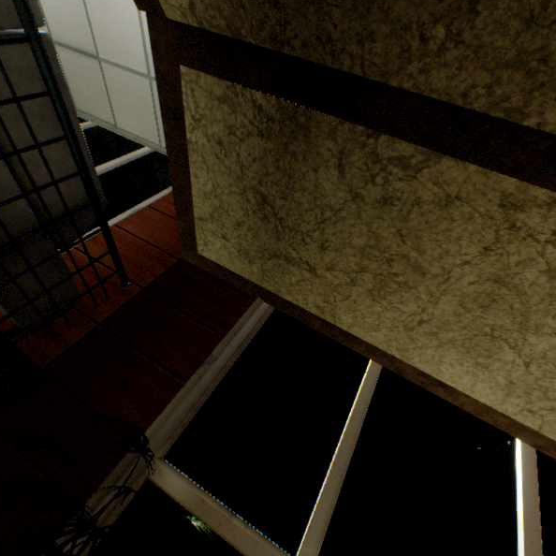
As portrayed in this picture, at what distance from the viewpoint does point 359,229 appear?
1983mm

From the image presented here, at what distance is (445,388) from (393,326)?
2.48 feet

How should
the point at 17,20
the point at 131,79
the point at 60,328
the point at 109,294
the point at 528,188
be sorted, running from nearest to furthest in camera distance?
the point at 528,188
the point at 17,20
the point at 60,328
the point at 109,294
the point at 131,79

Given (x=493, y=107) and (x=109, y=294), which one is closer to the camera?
(x=493, y=107)

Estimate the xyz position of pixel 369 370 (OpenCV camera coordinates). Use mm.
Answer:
(869, 869, 2834)

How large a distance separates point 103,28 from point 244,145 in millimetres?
3907

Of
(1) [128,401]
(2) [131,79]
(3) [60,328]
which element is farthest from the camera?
(2) [131,79]

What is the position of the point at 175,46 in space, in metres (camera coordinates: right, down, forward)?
(-0.63, -1.44, 1.85)

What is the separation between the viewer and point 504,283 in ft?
5.61

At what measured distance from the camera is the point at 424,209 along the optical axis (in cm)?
168

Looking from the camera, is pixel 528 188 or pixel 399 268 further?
pixel 399 268

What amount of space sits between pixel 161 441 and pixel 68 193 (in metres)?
1.93

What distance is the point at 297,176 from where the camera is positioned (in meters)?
1.98

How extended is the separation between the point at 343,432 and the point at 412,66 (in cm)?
247

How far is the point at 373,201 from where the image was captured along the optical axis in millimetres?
1815

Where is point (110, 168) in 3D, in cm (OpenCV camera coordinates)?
(-254, -169, 461)

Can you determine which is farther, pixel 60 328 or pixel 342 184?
pixel 60 328

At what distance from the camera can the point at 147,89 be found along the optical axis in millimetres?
4358

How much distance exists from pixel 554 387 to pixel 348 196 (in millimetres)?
1888

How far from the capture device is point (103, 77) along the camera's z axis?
466 centimetres

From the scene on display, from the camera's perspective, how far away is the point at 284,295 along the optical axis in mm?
2842

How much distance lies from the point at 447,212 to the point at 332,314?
52.0 inches

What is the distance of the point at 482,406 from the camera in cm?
242
